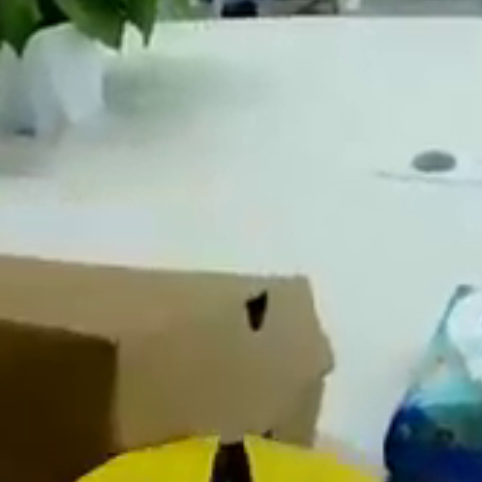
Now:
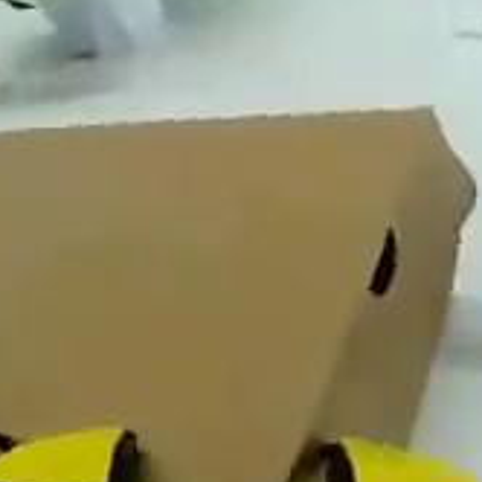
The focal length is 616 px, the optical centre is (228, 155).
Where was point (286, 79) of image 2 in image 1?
[207, 195]
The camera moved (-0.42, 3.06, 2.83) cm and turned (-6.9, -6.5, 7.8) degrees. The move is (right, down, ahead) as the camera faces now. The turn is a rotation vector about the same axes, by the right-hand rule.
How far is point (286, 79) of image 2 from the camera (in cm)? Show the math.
In image 1: (207, 195)
Lens distortion: small
With the camera's turn undone = (207, 195) rotated by (6.9, 6.5, -7.8) degrees = (277, 119)
Shift in y = 119 - 79 = 40 px
Pixels from centre = 119 - 155 = -36 px
Depth = (focal length · move down - pixels from centre · move ahead) / shift = (616 · 3.06 - (-36) · 2.83) / 40 = (1884.96 - (-101.88)) / 40 = 1986.84 / 40 = 49.7 cm
